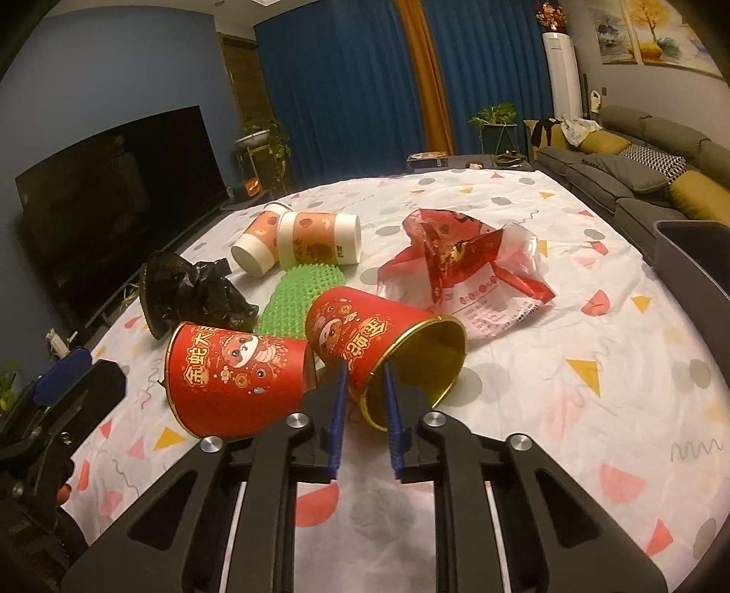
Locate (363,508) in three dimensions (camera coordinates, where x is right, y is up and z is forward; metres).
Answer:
(0.000, -0.109, 0.117)

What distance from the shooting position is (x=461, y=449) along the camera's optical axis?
6.3cm

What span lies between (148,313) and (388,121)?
326.2cm

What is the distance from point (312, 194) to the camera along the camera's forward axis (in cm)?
60.2

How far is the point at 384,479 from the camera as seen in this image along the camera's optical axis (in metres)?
0.129

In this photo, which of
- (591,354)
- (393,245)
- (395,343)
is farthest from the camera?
(393,245)

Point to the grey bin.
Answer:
(694,265)

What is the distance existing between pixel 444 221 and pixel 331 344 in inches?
5.22

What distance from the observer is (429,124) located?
269.1cm

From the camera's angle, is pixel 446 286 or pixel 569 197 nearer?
pixel 446 286

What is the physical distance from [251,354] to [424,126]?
10.931ft

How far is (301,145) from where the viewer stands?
306.0cm

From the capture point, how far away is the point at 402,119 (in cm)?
271.0

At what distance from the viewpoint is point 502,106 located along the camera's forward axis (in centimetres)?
103.9

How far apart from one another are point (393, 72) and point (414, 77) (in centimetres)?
23.8

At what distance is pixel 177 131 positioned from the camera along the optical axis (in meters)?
1.342

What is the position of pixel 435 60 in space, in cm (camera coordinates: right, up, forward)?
(79.0, 261.6, 219.9)

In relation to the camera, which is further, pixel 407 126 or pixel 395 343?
pixel 407 126
